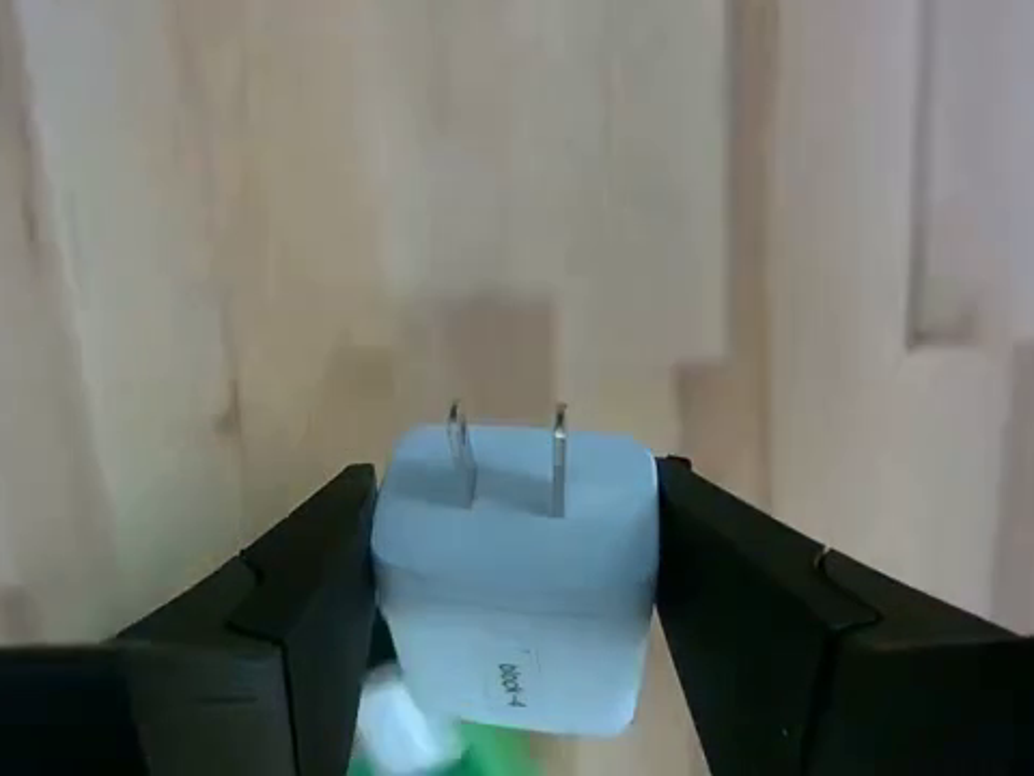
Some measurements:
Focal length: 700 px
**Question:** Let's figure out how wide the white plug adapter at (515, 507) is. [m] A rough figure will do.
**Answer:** 0.04 meters

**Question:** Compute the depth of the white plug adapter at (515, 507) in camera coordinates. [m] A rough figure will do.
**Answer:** 0.09 meters

